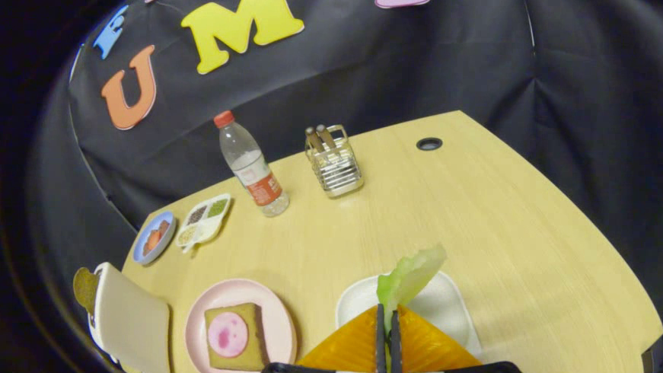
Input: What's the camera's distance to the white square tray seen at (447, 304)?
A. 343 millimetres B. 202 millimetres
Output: B.
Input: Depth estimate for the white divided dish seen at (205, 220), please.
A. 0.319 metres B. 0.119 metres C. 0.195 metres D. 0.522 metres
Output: D.
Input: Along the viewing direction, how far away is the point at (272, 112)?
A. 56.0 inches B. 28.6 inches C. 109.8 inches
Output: B.
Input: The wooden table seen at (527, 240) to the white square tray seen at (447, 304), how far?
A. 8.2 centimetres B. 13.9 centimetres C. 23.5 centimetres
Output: B.
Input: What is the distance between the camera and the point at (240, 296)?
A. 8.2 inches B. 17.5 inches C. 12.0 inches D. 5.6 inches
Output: C.
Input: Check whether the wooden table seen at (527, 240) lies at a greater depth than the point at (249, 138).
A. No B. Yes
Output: A.
